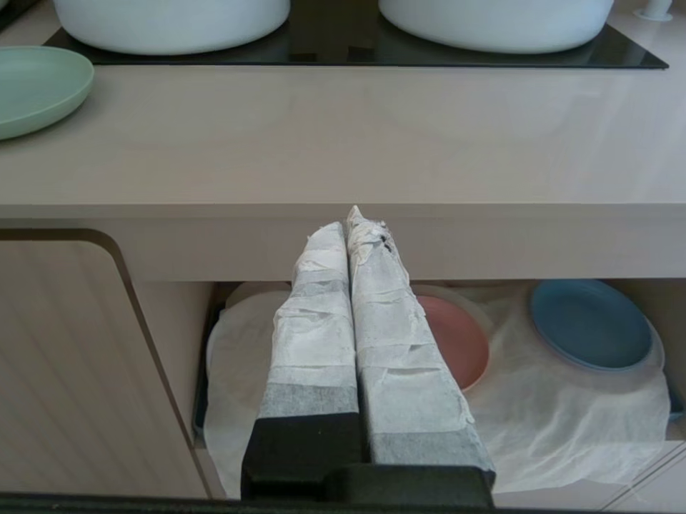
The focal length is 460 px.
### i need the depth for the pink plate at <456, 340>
80.0 cm

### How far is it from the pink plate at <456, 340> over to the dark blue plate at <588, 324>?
24.2 cm

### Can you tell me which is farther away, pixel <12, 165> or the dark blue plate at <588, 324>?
the dark blue plate at <588, 324>

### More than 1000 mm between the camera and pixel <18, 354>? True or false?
false

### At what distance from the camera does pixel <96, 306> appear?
42.4 cm

